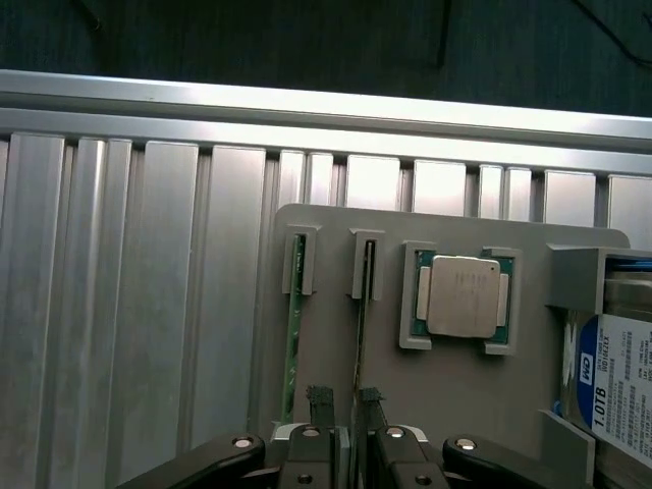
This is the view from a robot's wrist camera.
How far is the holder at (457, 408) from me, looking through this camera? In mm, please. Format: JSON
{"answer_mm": 226}
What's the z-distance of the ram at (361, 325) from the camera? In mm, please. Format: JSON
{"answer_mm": 208}
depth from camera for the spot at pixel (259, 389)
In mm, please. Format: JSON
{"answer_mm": 231}
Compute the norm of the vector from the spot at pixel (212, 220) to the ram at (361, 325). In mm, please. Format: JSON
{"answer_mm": 105}
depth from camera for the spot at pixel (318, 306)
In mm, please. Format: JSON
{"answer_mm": 226}
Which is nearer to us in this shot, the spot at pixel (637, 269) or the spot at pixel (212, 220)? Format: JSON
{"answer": "spot at pixel (637, 269)"}
